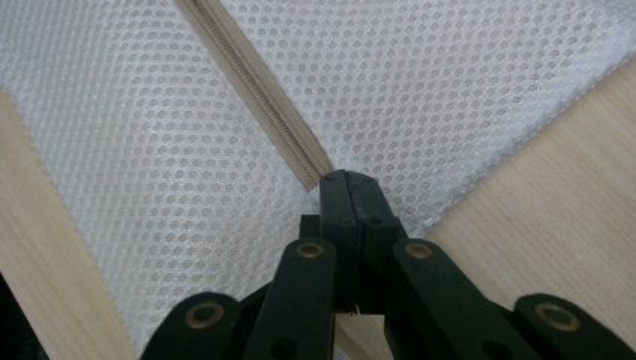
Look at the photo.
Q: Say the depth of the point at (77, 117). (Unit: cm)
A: In this image, the depth of the point at (77, 117) is roughly 12.7 centimeters.
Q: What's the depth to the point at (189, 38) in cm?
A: Relative to the camera, the point at (189, 38) sits at a depth of 12.6 centimeters.
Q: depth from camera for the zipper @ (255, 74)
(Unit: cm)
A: The camera sees the zipper @ (255, 74) at a depth of 12.1 centimeters.
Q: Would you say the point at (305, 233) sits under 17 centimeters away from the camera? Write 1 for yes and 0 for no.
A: 1
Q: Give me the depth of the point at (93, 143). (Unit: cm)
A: In camera coordinates, the point at (93, 143) has a depth of 12.5 centimeters.
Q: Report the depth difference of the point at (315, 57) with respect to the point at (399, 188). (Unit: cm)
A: Compared with the point at (399, 188), the point at (315, 57) is farther from the lens by 2.3 centimeters.
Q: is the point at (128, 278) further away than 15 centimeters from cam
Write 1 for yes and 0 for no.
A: 0
